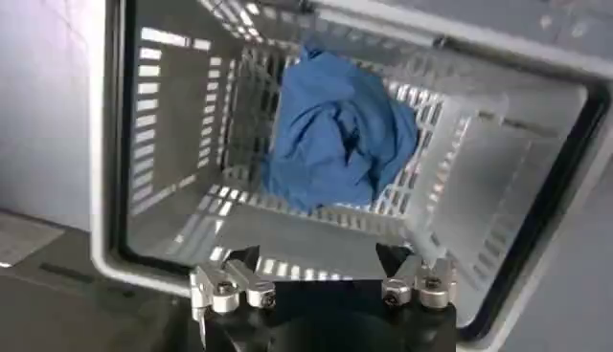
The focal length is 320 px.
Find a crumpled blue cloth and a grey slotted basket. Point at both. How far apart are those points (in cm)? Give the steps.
Crumpled blue cloth: at (335, 135), depth ≈ 35.4 cm
Grey slotted basket: at (116, 191), depth ≈ 28.7 cm
Gap in the image plane ≈ 21.5 cm
Depth gap = 35.4 - 28.7 = 6.7 cm
Straight-line distance = √(gap in the image plane² + depth gap²) = √(21.5² + 6.7²) = 22.5 cm
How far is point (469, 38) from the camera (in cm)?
21.3
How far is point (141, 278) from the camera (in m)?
0.30
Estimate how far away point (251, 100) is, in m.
0.44
